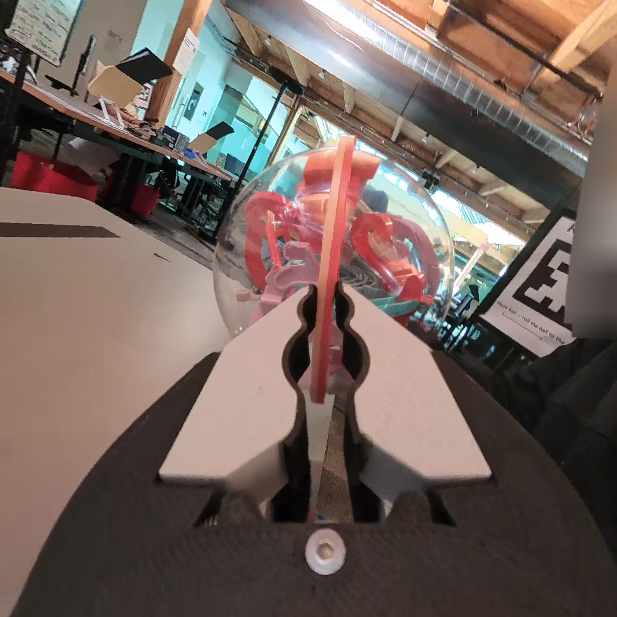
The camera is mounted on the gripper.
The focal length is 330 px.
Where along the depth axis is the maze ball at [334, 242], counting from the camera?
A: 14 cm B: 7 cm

A: 14 cm

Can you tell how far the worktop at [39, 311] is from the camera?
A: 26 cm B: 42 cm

B: 42 cm

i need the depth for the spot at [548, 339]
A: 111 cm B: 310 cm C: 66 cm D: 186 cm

C: 66 cm

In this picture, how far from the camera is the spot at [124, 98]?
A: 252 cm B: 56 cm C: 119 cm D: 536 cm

A: 252 cm

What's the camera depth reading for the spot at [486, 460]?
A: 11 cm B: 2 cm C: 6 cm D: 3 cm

C: 6 cm

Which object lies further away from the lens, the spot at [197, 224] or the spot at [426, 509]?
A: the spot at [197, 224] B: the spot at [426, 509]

A: the spot at [197, 224]

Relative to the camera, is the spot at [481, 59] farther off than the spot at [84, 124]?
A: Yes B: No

A: Yes

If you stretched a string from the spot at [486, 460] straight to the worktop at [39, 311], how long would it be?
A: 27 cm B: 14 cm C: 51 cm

C: 51 cm

